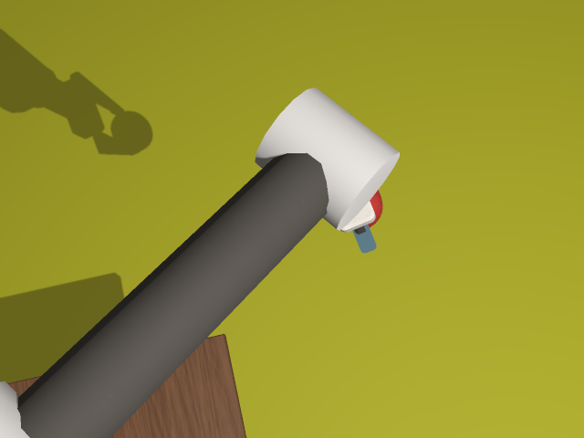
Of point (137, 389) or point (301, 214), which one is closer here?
point (137, 389)

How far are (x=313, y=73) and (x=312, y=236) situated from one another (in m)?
0.507

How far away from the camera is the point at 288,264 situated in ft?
6.843

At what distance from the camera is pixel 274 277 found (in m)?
2.075

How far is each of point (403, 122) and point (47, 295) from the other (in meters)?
1.123

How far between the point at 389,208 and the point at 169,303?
5.532ft

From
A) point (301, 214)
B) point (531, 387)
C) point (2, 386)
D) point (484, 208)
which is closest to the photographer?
point (2, 386)

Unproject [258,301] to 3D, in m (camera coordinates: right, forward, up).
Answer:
(-0.091, 2.057, -0.226)

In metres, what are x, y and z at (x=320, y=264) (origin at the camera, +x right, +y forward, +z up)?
(0.080, 2.085, -0.126)

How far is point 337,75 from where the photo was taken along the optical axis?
224.8 centimetres

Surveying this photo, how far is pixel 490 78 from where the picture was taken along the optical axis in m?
2.242

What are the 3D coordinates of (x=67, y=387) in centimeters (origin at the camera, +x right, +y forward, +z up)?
(-13.5, 45.1, -10.1)

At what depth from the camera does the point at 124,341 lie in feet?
1.537

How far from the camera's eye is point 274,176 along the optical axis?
54.2 centimetres

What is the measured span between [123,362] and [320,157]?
0.664 feet

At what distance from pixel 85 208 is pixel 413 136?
969 millimetres

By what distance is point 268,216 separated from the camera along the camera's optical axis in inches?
20.61

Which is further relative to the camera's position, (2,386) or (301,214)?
(301,214)

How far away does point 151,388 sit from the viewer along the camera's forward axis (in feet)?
1.569

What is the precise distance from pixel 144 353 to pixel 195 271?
6.3cm

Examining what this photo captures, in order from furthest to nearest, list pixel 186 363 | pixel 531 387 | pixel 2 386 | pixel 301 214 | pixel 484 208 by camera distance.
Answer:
pixel 484 208, pixel 531 387, pixel 186 363, pixel 301 214, pixel 2 386

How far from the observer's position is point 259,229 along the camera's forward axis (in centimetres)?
51.9

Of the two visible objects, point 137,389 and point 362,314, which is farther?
point 362,314
